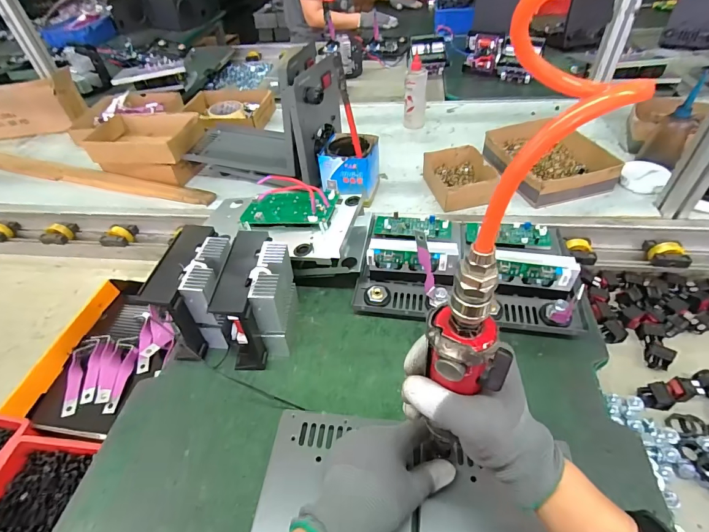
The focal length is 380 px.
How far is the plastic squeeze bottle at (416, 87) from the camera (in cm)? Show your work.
Edge pixels: (417, 53), (413, 129)
Physical size ≈ 18.3 cm
Size in pixels = sqrt((417 - 413)^2 + (129 - 53)^2) = 76 px
Distance from the camera = focal length * physical size / size in pixels = 380 * 18.3 / 76 = 91.5 cm
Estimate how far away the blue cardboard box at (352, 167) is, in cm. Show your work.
Edge pixels: (365, 134), (365, 202)
Physical size ≈ 13.0 cm
Size in pixels = 202 - 134 = 68 px
Distance from the camera = focal length * physical size / size in pixels = 380 * 13.0 / 68 = 72.6 cm
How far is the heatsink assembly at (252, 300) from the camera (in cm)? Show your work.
Edge pixels: (263, 231), (242, 370)
Physical size ≈ 18.2 cm
Size in pixels = sqrt((263 - 242)^2 + (370 - 231)^2) = 141 px
Distance from the camera = focal length * physical size / size in pixels = 380 * 18.2 / 141 = 49.0 cm
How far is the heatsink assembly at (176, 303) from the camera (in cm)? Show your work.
Edge pixels: (185, 225), (185, 359)
Physical size ≈ 17.8 cm
Size in pixels = 359 - 225 = 134 px
Distance from the camera = focal length * physical size / size in pixels = 380 * 17.8 / 134 = 50.5 cm
